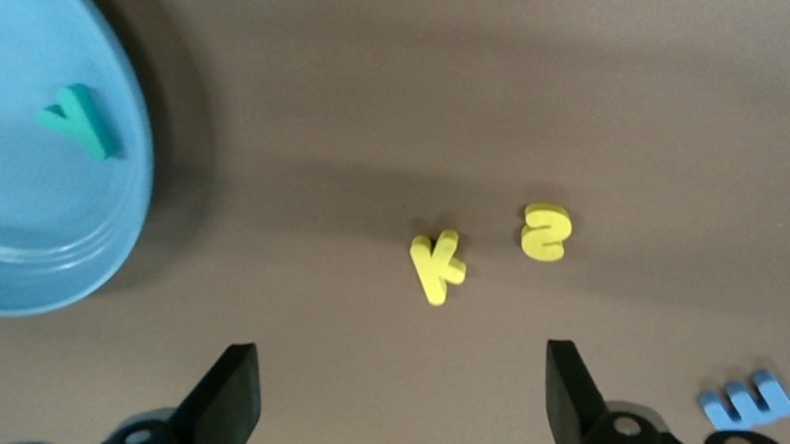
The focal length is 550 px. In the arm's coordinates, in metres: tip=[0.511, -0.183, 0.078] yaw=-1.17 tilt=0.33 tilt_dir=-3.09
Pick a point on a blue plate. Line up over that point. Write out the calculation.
Blue plate: at (64, 211)
Spot straight below the gripper: (437, 214)
Offset right in the image: about -0.177 m
Offset up in the image: about -0.003 m
Image right, in the arm's axes = (cos(yaw), sin(yaw)) = (cos(-1.17), sin(-1.17)) = (0.390, -0.921)
Image up, in the arm's axes = (-sin(yaw), cos(yaw)) = (0.921, 0.390)
Move = offset right * image right + offset up * image up = -0.177 * (0.390, -0.921) + (-0.003) * (0.921, 0.390) = (-0.072, 0.162) m
New position = tip + move = (0.511, -0.183) + (-0.072, 0.162) = (0.439, -0.021) m
Length of the move = sqrt((-0.072)^2 + 0.162^2) = 0.177 m
Lined up before the move (within 0.02 m)? 0.177 >= 0.02, so no
